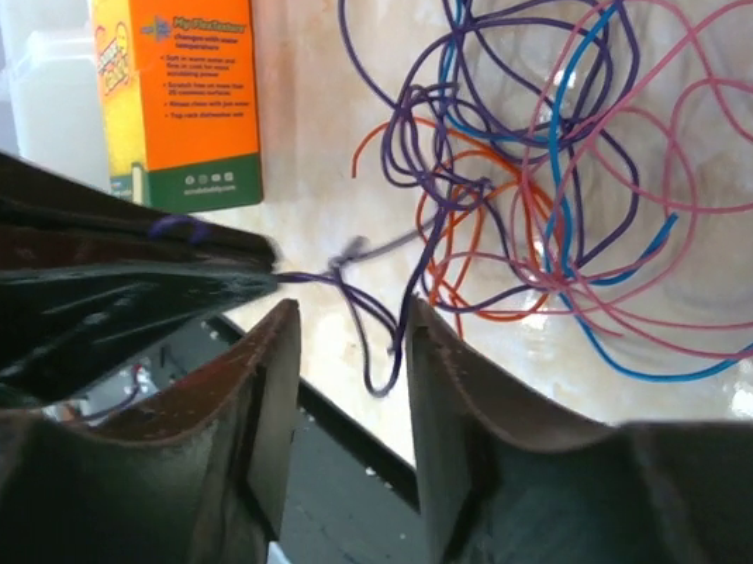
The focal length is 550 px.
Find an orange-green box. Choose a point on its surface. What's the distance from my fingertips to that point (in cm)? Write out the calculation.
Where the fingertips would meet: at (353, 308), depth ≈ 14.9 cm
Orange-green box: at (175, 45), depth ≈ 27.9 cm
Forward = object depth − fingertip depth = 27.9 − 14.9 = 13.0 cm
Right of the fingertips ≈ -9.4 cm
Down from the fingertips ≈ -11.6 cm
Straight-line distance = √(forward² + right² + down²) = √(13.0² + (-9.4)² + (-11.6)²) = 19.8 cm
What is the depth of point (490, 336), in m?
0.21
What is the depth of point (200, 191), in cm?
29.8
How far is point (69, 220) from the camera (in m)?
0.14
